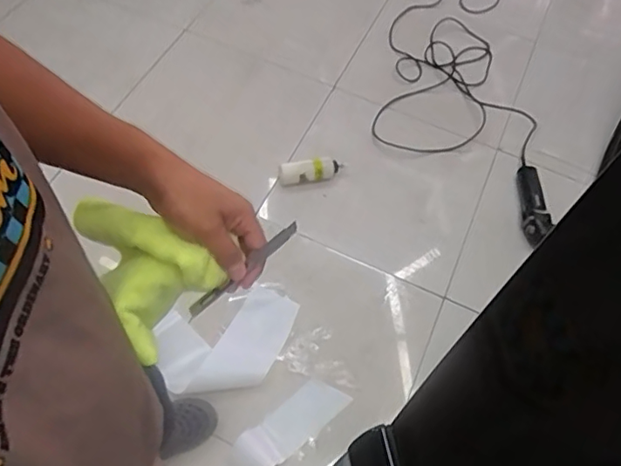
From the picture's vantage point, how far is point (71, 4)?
2.07 metres

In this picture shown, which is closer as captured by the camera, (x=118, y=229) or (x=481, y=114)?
(x=118, y=229)

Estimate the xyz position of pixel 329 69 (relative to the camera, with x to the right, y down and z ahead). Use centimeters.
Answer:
(6.5, -56.3, 187.0)

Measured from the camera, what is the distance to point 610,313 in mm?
314

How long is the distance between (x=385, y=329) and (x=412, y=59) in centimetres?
93.7

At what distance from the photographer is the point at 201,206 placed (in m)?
0.47

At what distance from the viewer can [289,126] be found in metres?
1.91

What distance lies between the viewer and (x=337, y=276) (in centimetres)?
152.3

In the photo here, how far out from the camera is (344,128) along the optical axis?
183.8 centimetres

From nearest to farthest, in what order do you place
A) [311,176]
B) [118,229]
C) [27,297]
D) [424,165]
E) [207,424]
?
[27,297] → [118,229] → [207,424] → [311,176] → [424,165]

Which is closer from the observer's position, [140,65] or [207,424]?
[207,424]

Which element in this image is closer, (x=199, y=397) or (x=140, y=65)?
(x=199, y=397)

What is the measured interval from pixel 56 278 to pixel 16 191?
5.8 cm

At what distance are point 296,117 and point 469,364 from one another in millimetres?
1616

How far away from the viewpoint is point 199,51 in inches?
76.19

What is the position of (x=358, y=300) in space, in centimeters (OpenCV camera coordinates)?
(13.1, 18.6, 149.6)

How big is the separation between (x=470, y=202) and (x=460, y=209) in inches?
1.64

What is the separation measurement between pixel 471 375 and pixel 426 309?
1.12 meters

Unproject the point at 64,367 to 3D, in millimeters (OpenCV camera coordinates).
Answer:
(-156, 85, 344)

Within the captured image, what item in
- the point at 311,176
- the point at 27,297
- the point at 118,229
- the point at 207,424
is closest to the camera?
the point at 27,297

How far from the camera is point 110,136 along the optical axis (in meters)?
0.47

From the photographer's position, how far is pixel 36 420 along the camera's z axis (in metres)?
0.31

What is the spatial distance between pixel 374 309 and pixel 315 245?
244mm
